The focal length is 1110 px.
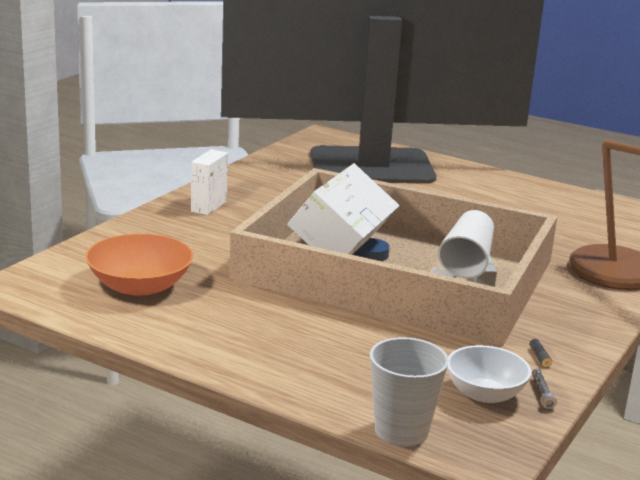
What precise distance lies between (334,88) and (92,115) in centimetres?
104.2

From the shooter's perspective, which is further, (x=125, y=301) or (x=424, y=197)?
(x=424, y=197)

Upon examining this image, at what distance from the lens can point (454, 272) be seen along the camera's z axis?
1554 mm

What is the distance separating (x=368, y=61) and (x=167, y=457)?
1040 millimetres

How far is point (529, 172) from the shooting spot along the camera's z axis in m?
4.309

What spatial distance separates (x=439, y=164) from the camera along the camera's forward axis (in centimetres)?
208.5

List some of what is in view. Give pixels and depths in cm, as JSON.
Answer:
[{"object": "monitor", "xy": [380, 70], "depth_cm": 195.0}, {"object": "cup", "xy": [466, 251], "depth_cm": 158.4}]

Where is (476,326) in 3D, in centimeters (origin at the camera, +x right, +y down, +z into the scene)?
(20.5, 11.3, 145.7)

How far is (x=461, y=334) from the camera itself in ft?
4.823

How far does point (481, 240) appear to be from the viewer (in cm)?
151.8

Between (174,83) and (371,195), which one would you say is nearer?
(371,195)

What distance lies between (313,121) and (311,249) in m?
3.269

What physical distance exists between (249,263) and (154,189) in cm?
117.0

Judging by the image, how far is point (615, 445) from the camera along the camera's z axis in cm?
260.8

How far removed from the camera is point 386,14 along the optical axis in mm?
1937

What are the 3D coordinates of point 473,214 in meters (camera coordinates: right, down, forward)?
(0.216, -0.036, 1.568)

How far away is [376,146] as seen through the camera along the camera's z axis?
2.007 metres

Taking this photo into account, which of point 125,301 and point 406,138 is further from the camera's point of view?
point 406,138
